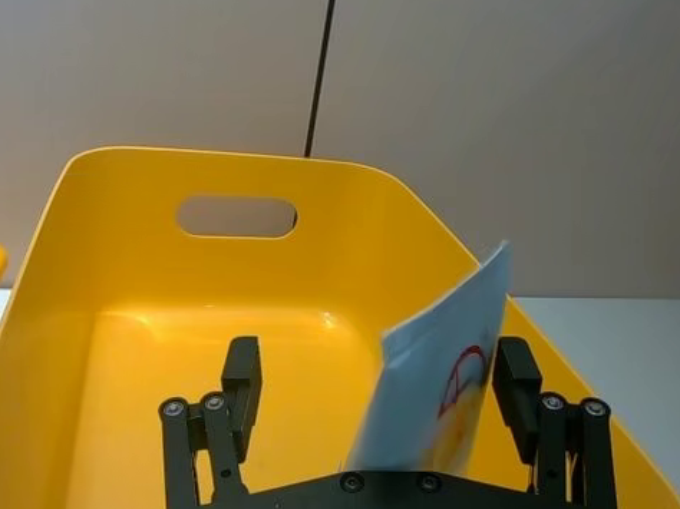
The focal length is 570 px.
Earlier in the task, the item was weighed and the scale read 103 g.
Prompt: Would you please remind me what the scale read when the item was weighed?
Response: The scale read 103 g.

Prompt: Would you say pixel column 431, row 393 is behind pixel column 213, row 112, depth-wise, from the camera's view? Return JSON.
Response: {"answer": false}

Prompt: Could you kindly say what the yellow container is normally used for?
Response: Holding or carrying items

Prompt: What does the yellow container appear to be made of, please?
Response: Smooth, glossy plastic

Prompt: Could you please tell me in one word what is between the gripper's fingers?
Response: Packet

